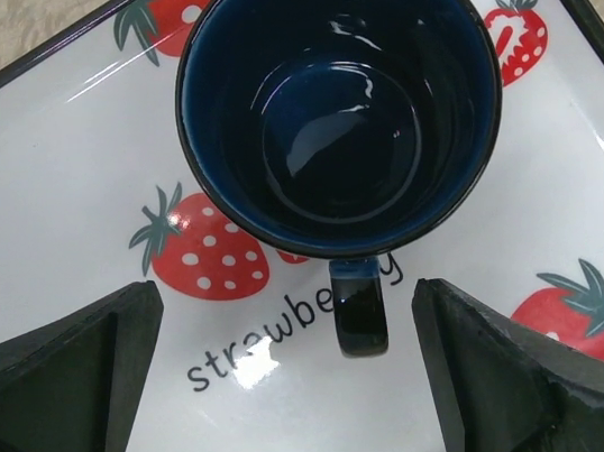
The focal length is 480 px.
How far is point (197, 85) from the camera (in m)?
0.138
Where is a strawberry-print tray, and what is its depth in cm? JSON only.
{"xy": [20, 203], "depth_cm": 22.2}
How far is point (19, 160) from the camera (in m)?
0.222
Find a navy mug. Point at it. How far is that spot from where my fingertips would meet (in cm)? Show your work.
Where the fingertips would meet: at (288, 292), depth ≈ 14.8 cm
Navy mug: at (340, 76), depth ≈ 19.9 cm
Ahead = object depth - fingertip depth = 19.9 - 14.8 = 5.1 cm
Right of the fingertips ≈ 1.9 cm
Down from the fingertips ≈ -8.0 cm
Distance = √(ahead² + right² + down²) = √(5.1² + 1.9² + (-8.0)²) = 9.7 cm
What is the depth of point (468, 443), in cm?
10.5
